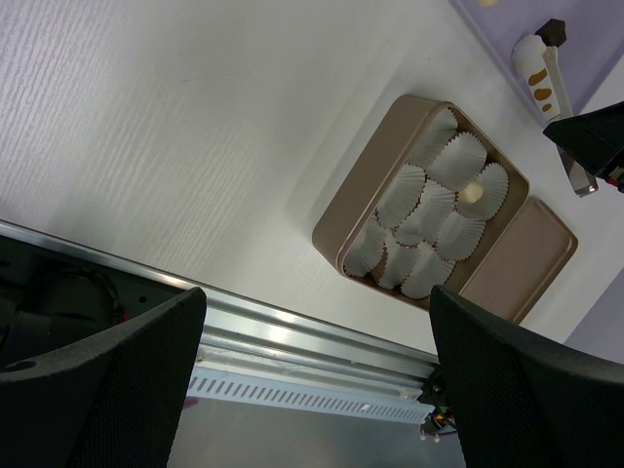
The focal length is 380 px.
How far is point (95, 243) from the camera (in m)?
0.30
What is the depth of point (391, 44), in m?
0.34
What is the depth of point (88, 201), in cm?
28.9
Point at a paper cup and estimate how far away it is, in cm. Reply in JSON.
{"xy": [402, 195], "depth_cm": 37.8}
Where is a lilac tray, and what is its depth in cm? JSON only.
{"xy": [592, 51], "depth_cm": 44.8}
